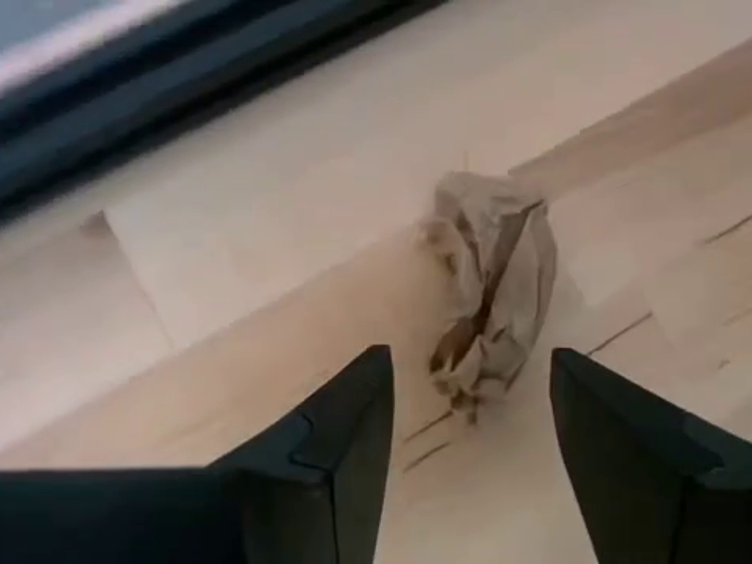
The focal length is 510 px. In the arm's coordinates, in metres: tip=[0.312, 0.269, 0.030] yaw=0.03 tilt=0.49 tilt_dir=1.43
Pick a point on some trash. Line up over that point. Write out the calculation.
Trash: at (489, 237)
Going straight down, the gripper lands at: (471, 373)
Offset right in the picture: about 0.005 m
Offset up in the picture: about 0.033 m
Picture right, in the arm's axes = (cos(yaw), sin(yaw)) = (cos(0.03), sin(0.03)) = (1.000, 0.030)
Picture up, in the arm's axes = (-sin(yaw), cos(yaw)) = (-0.030, 1.000)
Move = offset right * picture right + offset up * picture up = 0.005 * (1.000, 0.030) + 0.033 * (-0.030, 1.000) = (0.004, 0.033) m
Target = tip + move = (0.312, 0.269) + (0.004, 0.033) = (0.316, 0.302) m
Distance to move = sqrt(0.004^2 + 0.033^2) = 0.033 m
Lined up to begin with (within 0.02 m)? 0.033 >= 0.02, so no
